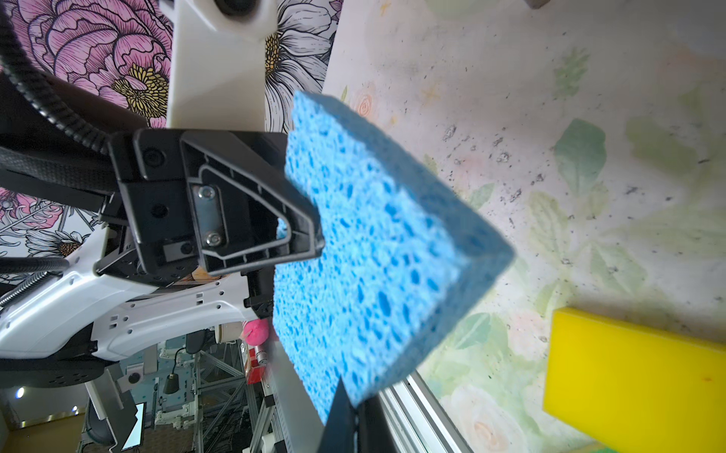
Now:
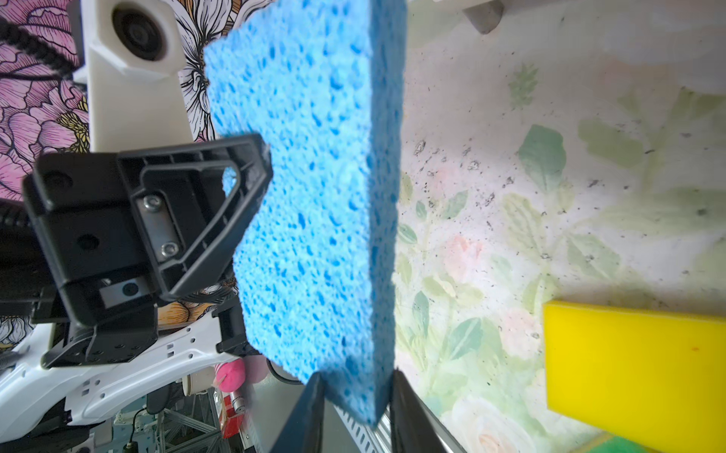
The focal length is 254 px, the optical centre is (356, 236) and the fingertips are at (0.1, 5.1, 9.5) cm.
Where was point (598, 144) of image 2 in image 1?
[646, 146]
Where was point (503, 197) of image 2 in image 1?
[530, 194]
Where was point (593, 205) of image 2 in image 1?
[627, 214]
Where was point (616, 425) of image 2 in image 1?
[609, 438]
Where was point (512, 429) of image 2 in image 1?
[507, 422]
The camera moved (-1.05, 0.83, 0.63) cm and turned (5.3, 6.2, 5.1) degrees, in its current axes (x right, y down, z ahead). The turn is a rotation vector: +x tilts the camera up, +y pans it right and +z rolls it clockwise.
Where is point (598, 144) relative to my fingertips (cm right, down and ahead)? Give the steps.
Same point in image 1: (646, 146)
Lens distortion: small
With the camera's turn undone = (646, 146) rotated by (-5.3, -6.2, -5.1) degrees = (576, 159)
Parallax in x = 576 - 598 = -22 px
Pixels from centre = 576 - 356 = 220 px
Depth = (focal length * move right - pixels from centre * move ahead) / parallax = (254 * (-1.05) - 220 * 0.63) / (-22) = (-266.7 - 138.6) / (-22) = -405.3 / (-22) = 18.4 cm
Right of the camera ~ 17.6 cm
Down from the camera ~ -6.3 cm
Offset = (right, down, depth) - fingertips = (17.6, -6.3, 18.4) - (0.1, 5.1, 9.5) = (17.5, -11.4, 8.9) cm
Between the fingers? no
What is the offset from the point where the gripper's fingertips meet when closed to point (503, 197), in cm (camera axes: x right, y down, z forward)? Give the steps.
Same point in image 1: (530, 194)
Lens distortion: small
With the camera's turn undone = (530, 194) rotated by (-5.3, -6.2, -5.1) degrees = (487, 207)
Parallax in x = 487 - 503 = -16 px
Pixels from centre = 487 - 356 = 131 px
Depth = (focal length * move right - pixels from centre * move ahead) / parallax = (254 * (-1.05) - 131 * 0.63) / (-16) = (-266.7 - 82.53) / (-16) = -349.23 / (-16) = 21.8 cm
Right of the camera ~ 12.6 cm
Down from the camera ~ -3.2 cm
Offset = (right, down, depth) - fingertips = (12.6, -3.2, 21.8) - (0.1, 5.1, 9.5) = (12.5, -8.3, 12.3) cm
Between the fingers? no
